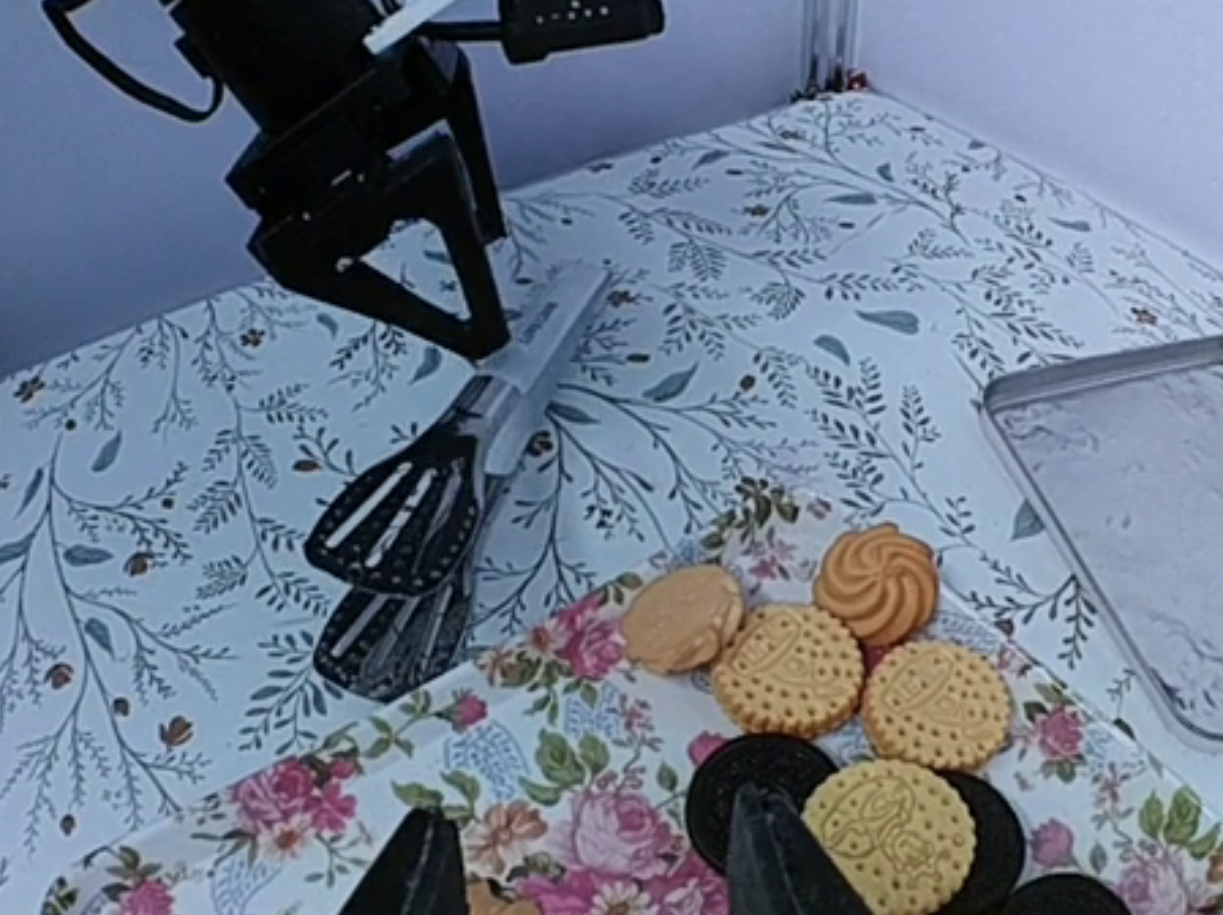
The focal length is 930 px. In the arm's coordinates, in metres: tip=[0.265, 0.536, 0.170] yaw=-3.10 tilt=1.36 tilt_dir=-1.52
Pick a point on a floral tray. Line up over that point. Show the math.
Floral tray: at (559, 750)
Spot straight below the gripper: below the image
Gap right in the image ≈ -0.017 m
Gap up in the image ≈ 0.097 m
Image right, in the arm's axes = (cos(yaw), sin(yaw)) = (cos(-3.10), sin(-3.10)) = (-0.999, -0.042)
Image up, in the arm's axes = (-sin(yaw), cos(yaw)) = (0.042, -0.999)
Move = gap right × image right + gap up × image up = -0.017 × (-0.999, -0.042) + 0.097 × (0.042, -0.999) = (0.021, -0.096) m
New position = tip + move = (0.265, 0.536) + (0.021, -0.096) = (0.286, 0.440) m
Length of the move = √(0.021² + (-0.096)²) = 0.098 m
Lined up to begin with (within 0.02 m)? 0.098 ≥ 0.02, so no
